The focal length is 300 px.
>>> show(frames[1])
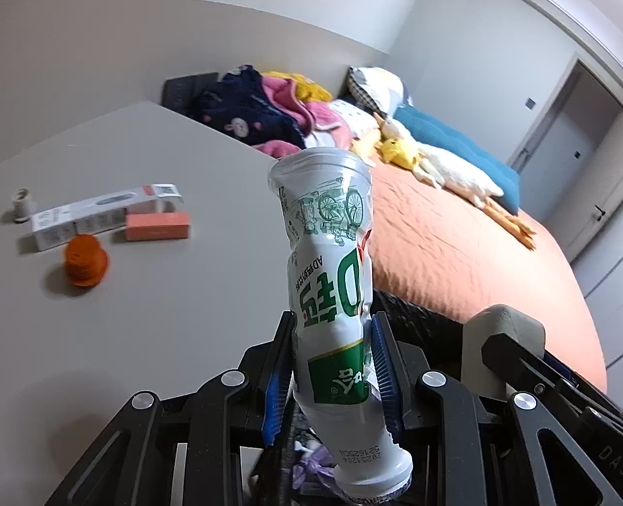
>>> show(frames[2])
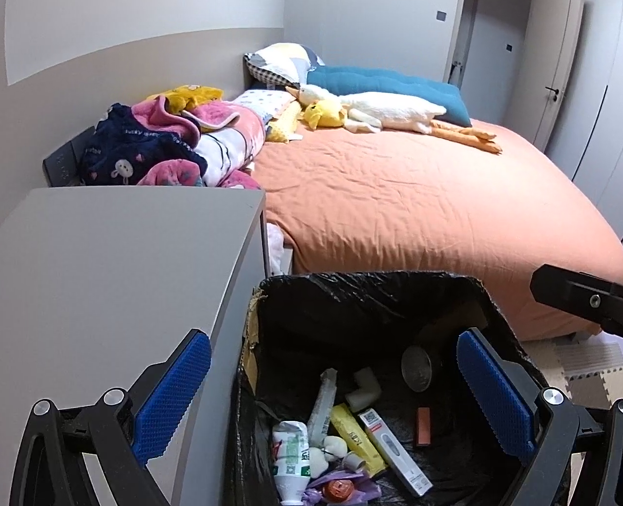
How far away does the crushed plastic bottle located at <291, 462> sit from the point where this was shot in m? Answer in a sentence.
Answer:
The camera depth at the crushed plastic bottle located at <291, 462> is 0.341 metres.
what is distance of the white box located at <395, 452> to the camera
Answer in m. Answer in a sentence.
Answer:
From the lens, the white box located at <395, 452> is about 0.360 metres away.
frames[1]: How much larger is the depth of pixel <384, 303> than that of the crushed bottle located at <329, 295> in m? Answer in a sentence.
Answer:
From the camera, pixel <384, 303> is more distant than the crushed bottle located at <329, 295> by 0.382 metres.
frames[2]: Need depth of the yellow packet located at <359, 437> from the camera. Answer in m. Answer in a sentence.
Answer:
The distance between the lens and the yellow packet located at <359, 437> is 0.386 metres.
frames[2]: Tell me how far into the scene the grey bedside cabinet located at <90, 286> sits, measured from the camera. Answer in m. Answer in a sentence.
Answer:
From where the picture was taken, the grey bedside cabinet located at <90, 286> is about 0.240 metres away.
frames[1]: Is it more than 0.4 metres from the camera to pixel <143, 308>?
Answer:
No
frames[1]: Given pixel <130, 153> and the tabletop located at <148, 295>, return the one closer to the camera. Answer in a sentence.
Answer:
Between the tabletop located at <148, 295> and pixel <130, 153>, the nearer to the camera turns out to be the tabletop located at <148, 295>.
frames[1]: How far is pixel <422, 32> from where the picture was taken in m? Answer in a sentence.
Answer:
Relative to the camera, pixel <422, 32> sits at a depth of 2.082 metres.
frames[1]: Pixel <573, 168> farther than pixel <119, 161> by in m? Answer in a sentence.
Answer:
Along the viewing axis, pixel <573, 168> lies beyond pixel <119, 161> by 2.494 metres.
